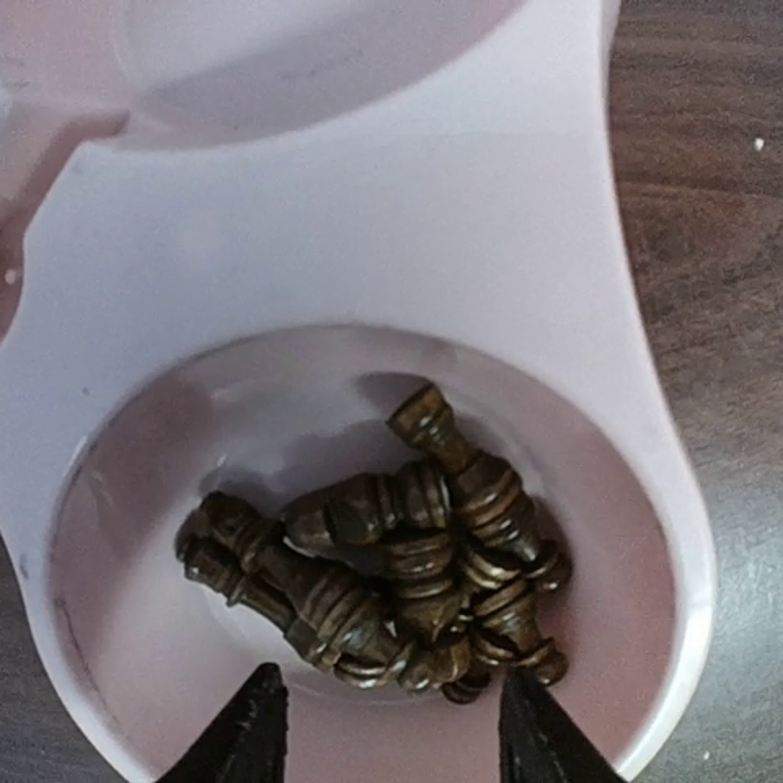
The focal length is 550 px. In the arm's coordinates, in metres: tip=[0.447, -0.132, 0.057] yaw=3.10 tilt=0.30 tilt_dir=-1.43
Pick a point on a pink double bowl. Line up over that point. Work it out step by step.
Pink double bowl: pixel (341, 229)
Going straight down, the gripper lands at: (400, 629)
Offset right in the picture ≈ -0.006 m
Offset up in the picture ≈ 0.080 m
Picture right, in the arm's axes = (cos(yaw), sin(yaw)) = (cos(3.10), sin(3.10)) = (-0.999, 0.042)
Picture up, in the arm's axes = (-sin(yaw), cos(yaw)) = (-0.042, -0.999)
Move = offset right × picture right + offset up × picture up = -0.006 × (-0.999, 0.042) + 0.080 × (-0.042, -0.999) = (0.003, -0.080) m
Target = tip + move = (0.447, -0.132) + (0.003, -0.080) = (0.450, -0.212) m
Length of the move = √(0.003² + (-0.080)²) = 0.080 m
Lined up before moving (within 0.02 m)? 0.080 ≥ 0.02, so no
